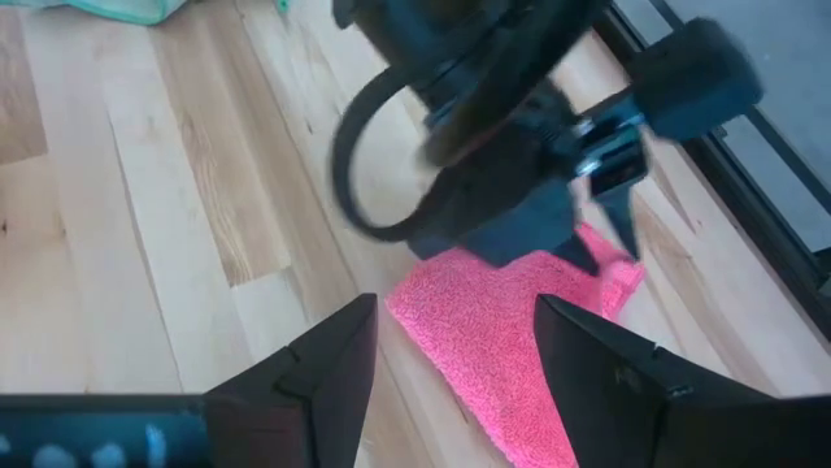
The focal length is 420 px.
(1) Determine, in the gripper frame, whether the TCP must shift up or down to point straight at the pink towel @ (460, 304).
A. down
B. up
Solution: A.
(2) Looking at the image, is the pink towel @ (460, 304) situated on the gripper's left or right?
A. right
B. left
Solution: A.
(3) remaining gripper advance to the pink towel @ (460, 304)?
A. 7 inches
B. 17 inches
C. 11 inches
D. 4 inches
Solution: A.
